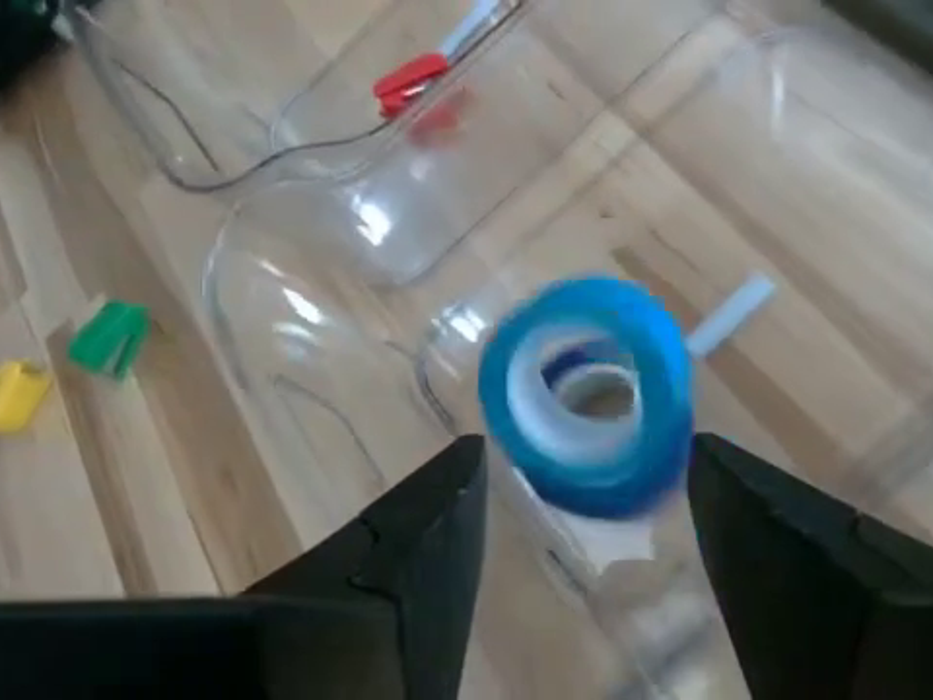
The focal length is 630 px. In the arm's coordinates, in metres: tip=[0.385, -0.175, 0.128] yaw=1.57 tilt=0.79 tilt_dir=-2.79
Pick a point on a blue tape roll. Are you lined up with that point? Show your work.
Blue tape roll: pixel (587, 395)
Going straight down, the gripper lands at: (684, 526)
Offset right in the picture: about -0.028 m
Offset up in the picture: about 0.044 m
Picture right, in the arm's axes = (cos(yaw), sin(yaw)) = (cos(1.57), sin(1.57)) = (0.001, 1.000)
Picture up, in the arm's axes = (-sin(yaw), cos(yaw)) = (-1.000, 0.001)
Move = offset right * picture right + offset up * picture up = -0.028 * (0.001, 1.000) + 0.044 * (-1.000, 0.001) = (-0.044, -0.028) m
Target = tip + move = (0.385, -0.175) + (-0.044, -0.028) = (0.341, -0.203) m
Distance to move = sqrt((-0.044)^2 + (-0.028)^2) = 0.052 m
Lined up (within 0.02 m)? 0.052 >= 0.02, so no
